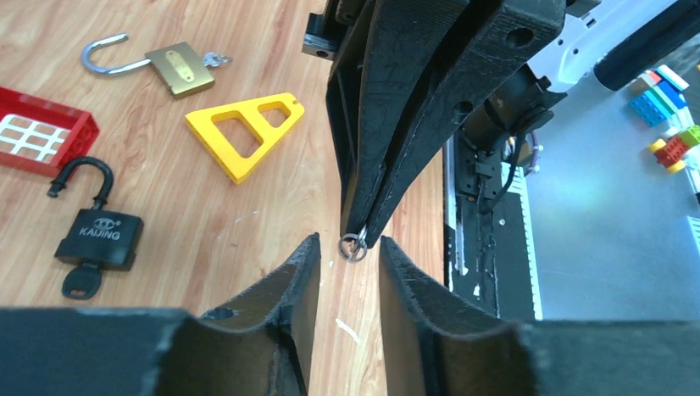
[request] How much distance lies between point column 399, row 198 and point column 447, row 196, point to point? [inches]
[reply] Roughly 13.7 in
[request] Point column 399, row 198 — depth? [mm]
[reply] Roughly 157 mm
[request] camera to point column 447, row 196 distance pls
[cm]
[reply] Roughly 48.8 cm
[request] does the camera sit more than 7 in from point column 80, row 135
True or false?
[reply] True
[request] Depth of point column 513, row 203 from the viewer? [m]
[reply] Roughly 0.512 m
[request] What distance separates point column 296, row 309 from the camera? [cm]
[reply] Roughly 7.9 cm
